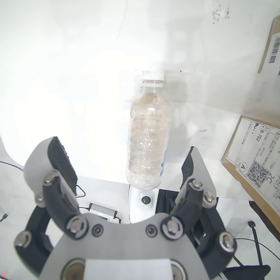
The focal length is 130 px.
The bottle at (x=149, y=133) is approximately 2.4 inches in width.
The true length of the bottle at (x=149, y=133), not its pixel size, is 6.8 inches.
